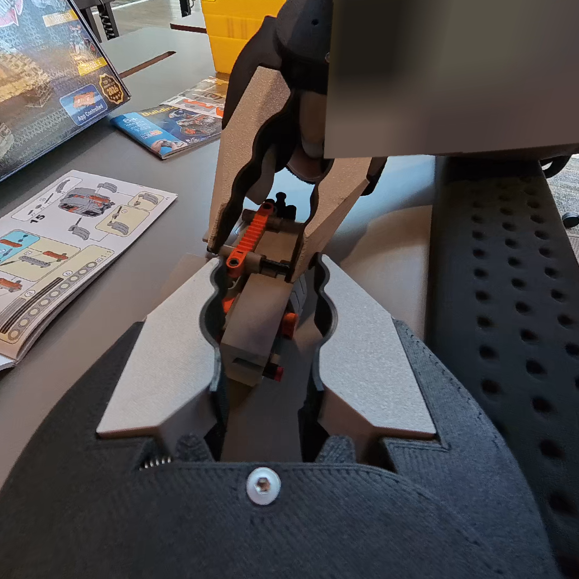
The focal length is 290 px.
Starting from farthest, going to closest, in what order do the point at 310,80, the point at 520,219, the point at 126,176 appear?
the point at 126,176 → the point at 520,219 → the point at 310,80

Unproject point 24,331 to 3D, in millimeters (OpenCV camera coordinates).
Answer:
(-164, 26, 169)

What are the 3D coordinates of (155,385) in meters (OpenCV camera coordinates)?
(-0.034, 0.024, 0.071)

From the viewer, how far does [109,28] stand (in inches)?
67.67

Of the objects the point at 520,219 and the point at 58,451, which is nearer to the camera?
the point at 58,451

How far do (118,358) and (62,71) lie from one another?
370 millimetres

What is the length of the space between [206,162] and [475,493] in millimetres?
341

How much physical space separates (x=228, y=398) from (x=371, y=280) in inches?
5.38

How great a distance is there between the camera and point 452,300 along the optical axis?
0.199 meters

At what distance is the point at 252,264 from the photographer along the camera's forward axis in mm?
147

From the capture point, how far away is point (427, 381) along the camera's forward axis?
0.248ft

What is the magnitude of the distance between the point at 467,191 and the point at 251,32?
0.407 m

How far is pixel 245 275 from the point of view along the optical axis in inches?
6.04

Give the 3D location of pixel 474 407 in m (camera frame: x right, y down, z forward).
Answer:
(0.042, 0.027, 0.070)

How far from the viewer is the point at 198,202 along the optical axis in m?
0.273

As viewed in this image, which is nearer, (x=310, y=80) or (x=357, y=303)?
(x=357, y=303)

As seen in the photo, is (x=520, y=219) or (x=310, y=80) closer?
(x=310, y=80)

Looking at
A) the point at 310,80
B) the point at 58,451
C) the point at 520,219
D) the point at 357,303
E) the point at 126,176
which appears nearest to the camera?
the point at 58,451

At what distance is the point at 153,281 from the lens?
0.211 meters

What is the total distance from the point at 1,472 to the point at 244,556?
0.171 meters

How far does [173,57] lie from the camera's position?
537 mm

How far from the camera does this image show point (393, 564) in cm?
4.3

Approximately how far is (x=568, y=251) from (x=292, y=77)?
0.238 meters
